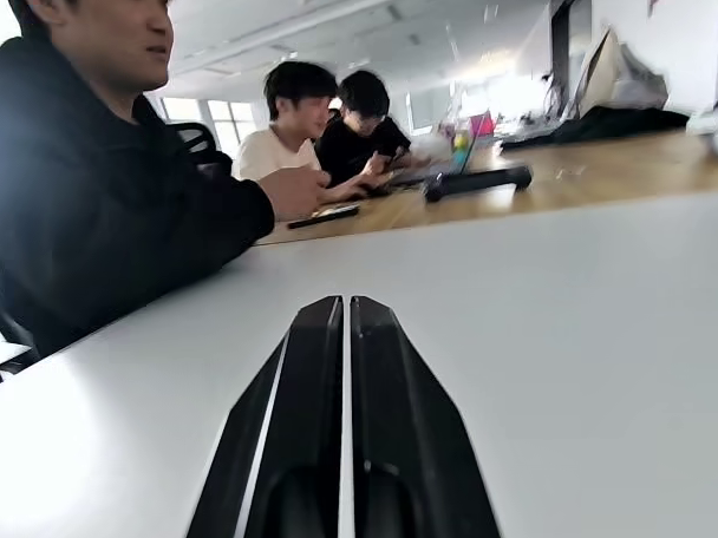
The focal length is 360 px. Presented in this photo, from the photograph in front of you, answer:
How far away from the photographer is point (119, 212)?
16.61 inches

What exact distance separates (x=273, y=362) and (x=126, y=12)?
0.619m

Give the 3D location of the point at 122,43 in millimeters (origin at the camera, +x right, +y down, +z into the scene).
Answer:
(-318, -303, 495)

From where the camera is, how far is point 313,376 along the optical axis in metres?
0.063

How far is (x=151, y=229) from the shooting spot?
17.58 inches

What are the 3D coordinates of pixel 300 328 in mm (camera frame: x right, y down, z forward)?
(-12, 13, 74)

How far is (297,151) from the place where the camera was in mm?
1132

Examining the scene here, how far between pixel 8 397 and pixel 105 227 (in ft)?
0.641

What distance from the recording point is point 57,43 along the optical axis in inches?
18.64

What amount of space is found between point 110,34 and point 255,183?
256 mm

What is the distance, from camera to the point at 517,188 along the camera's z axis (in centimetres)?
69.9

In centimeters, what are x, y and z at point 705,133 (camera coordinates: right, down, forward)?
(56.8, -22.1, 59.2)

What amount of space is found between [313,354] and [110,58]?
62.1cm

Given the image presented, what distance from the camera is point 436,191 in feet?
2.424

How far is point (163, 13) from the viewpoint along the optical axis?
0.520 metres

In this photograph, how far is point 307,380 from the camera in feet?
0.203

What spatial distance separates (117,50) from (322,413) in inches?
24.85

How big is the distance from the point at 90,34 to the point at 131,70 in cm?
5.7
